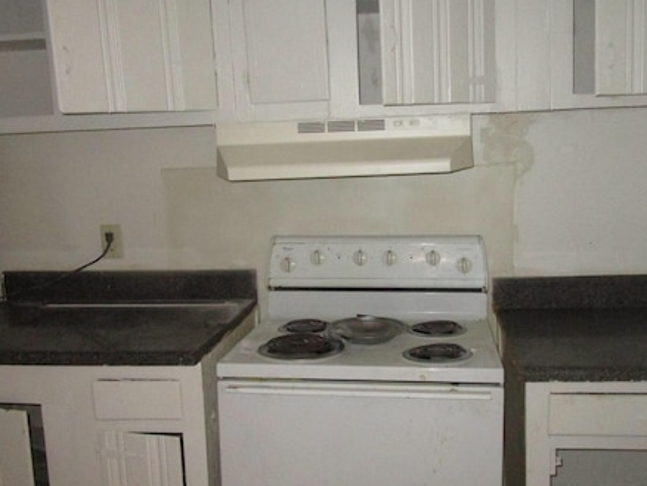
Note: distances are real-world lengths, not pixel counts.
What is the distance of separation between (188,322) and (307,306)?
1.26ft

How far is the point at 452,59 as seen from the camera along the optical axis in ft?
5.39

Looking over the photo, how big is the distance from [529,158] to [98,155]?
1478mm

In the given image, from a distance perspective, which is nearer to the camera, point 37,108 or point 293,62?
point 293,62

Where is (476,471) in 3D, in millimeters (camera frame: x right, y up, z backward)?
(370, -553, -1447)

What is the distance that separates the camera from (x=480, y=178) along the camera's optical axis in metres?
1.98

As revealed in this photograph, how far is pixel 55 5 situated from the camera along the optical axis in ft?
5.69

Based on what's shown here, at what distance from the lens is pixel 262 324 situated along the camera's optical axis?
6.41ft

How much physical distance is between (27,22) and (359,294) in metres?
1.45

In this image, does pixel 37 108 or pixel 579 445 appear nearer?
pixel 579 445

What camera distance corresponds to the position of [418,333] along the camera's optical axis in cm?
178

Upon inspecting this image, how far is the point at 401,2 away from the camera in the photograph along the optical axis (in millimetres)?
1629

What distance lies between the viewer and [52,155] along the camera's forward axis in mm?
2232

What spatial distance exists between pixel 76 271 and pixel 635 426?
6.12 feet

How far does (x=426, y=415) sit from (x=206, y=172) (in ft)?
3.77

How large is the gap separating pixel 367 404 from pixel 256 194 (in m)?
0.91

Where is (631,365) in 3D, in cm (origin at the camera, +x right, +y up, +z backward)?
(71, -28, -136)

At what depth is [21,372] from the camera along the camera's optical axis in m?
1.67

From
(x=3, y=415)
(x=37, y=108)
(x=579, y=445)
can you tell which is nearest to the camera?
(x=579, y=445)

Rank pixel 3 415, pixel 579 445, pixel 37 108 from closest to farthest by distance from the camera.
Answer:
pixel 579 445 < pixel 3 415 < pixel 37 108

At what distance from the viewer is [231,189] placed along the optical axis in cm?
213

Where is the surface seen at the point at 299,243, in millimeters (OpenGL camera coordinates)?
(-78, 0, -2032)

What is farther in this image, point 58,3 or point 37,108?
point 37,108
